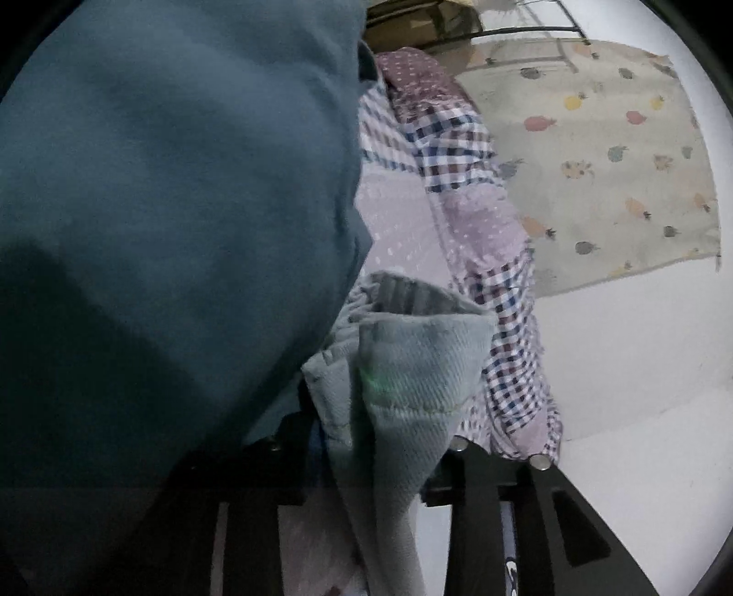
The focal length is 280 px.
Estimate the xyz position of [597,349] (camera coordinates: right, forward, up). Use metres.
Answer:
(1.233, 1.081, -0.169)

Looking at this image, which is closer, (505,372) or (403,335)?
(403,335)

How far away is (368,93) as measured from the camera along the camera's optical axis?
37.8cm

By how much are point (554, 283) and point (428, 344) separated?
133.4 centimetres

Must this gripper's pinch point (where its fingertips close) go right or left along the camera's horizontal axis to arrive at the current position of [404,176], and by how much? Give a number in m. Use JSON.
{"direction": "right", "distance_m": 0.075}

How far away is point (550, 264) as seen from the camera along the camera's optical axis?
1040 millimetres

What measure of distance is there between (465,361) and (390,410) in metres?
0.023

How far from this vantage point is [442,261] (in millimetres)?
578

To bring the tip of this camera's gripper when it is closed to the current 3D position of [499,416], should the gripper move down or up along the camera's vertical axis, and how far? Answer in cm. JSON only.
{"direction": "down", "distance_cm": 32.9}

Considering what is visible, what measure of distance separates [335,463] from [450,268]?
62.1 centimetres

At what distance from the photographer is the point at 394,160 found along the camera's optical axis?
0.411m

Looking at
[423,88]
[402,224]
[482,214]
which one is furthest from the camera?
[482,214]

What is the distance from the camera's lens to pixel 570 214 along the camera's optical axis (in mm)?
910

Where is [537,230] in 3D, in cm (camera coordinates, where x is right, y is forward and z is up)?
(76.1, 100.6, 37.1)

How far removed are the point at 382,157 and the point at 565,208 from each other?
103.5 centimetres

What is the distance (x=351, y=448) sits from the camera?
8.2cm

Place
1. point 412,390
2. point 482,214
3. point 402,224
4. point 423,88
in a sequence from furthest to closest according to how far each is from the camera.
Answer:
point 482,214 → point 423,88 → point 402,224 → point 412,390

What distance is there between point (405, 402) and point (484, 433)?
0.867 m

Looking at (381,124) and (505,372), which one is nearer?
(381,124)

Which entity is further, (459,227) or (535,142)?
(535,142)

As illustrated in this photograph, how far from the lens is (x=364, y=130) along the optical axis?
31.1cm

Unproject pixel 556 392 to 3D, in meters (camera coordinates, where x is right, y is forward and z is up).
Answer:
(1.097, 1.266, -0.427)

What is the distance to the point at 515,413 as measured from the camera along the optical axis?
2.835ft

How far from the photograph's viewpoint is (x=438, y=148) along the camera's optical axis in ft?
1.860

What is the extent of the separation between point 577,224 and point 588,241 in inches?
3.80

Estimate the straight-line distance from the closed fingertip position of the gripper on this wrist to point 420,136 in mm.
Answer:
637

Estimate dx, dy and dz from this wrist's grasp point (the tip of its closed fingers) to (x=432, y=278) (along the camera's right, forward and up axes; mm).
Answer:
(119, 331, 98)
